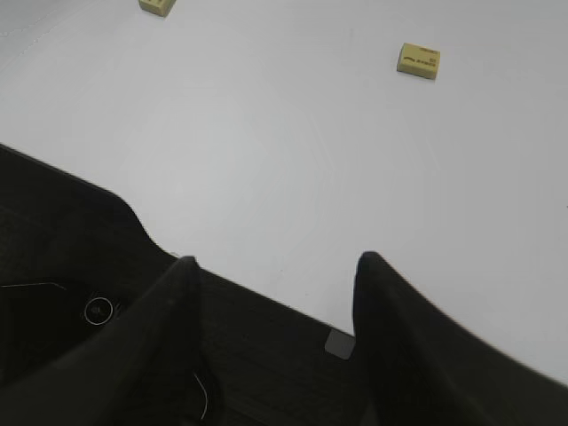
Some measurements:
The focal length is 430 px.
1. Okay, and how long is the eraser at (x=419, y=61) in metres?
Approximately 0.032 meters.
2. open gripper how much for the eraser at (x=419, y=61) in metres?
Approximately 0.023 meters.
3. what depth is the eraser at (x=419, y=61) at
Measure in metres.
Approximately 0.360 meters.
